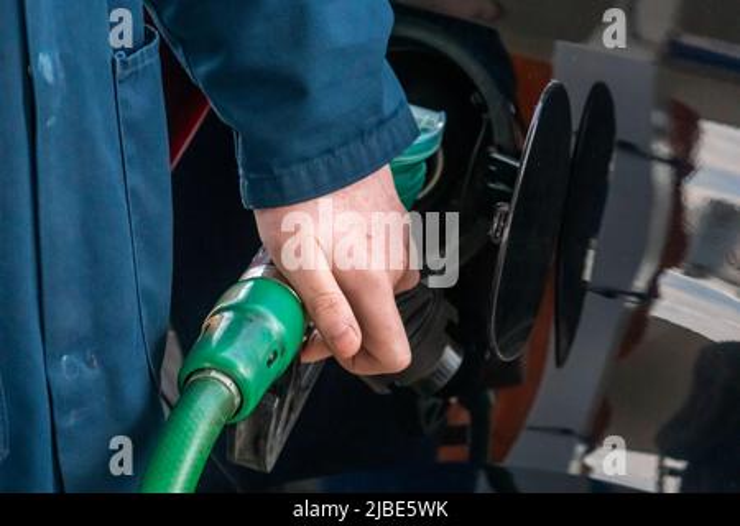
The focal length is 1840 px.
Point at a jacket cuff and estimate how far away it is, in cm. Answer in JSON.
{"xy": [328, 165], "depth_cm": 130.8}
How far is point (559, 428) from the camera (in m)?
1.639
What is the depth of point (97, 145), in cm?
133.1
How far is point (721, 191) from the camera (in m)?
1.481
